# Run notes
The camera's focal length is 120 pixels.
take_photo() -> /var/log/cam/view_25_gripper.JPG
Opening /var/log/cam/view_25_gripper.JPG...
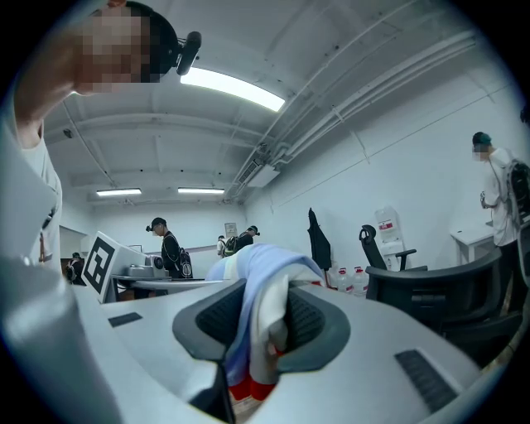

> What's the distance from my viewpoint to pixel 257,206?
4.10 m
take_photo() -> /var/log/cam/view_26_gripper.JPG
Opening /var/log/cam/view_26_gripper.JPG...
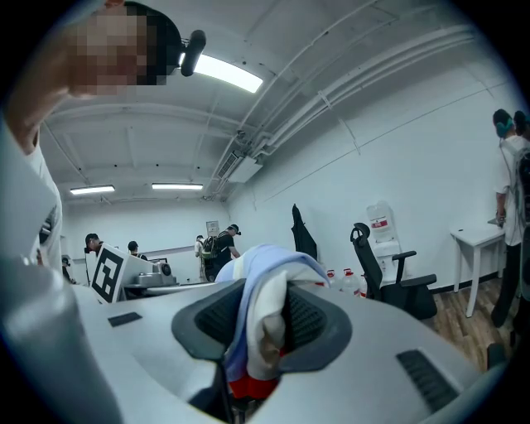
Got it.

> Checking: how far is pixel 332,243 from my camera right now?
1.71 m
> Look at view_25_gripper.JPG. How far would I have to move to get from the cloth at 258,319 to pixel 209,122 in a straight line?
2.51 m
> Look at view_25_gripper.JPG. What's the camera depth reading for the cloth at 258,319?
0.07 m
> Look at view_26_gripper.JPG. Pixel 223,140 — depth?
2.34 m
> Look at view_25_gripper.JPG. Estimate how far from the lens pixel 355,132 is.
1.52 m
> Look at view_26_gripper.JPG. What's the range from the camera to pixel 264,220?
2.92 m
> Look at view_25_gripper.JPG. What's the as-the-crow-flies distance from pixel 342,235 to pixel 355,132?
1.71 m
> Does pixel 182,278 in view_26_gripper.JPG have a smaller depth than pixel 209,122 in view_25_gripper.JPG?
Nope
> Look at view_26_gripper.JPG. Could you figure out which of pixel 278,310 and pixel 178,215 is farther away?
Pixel 178,215
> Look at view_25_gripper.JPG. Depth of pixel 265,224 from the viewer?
3.76 m
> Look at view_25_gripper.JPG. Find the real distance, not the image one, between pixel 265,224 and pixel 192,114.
3.20 m
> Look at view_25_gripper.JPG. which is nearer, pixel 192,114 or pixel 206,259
Pixel 192,114
